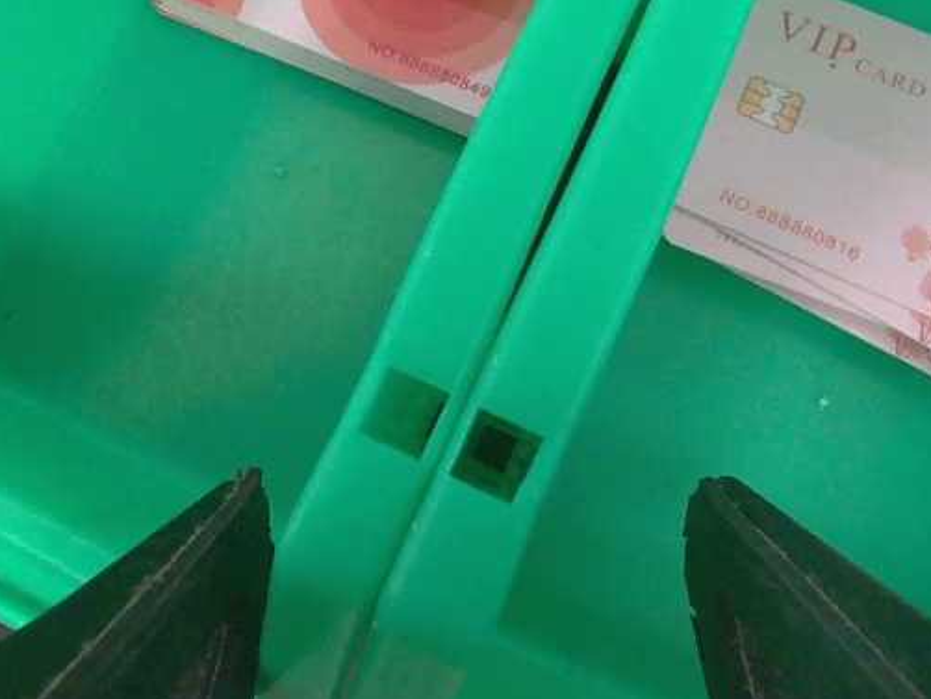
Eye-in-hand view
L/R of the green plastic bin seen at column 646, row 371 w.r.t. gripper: Right.
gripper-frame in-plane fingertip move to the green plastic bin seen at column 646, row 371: Right 3.8 cm, down 2.2 cm.
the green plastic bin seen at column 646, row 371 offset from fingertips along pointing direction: 6.7 cm.
